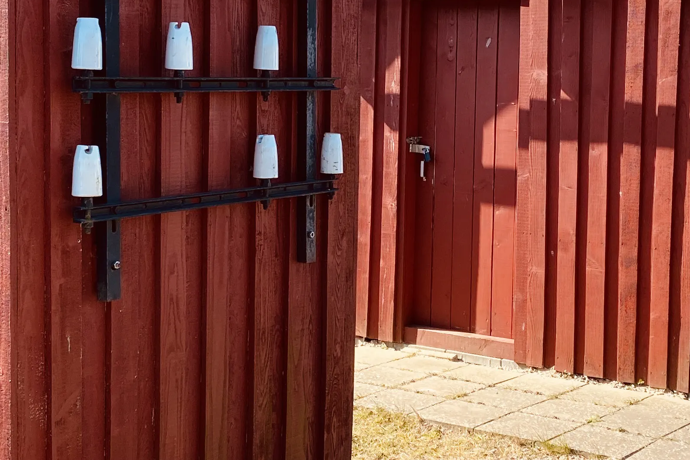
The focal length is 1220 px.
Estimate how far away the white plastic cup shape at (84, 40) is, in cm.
355.7
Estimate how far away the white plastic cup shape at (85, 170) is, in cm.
360.0
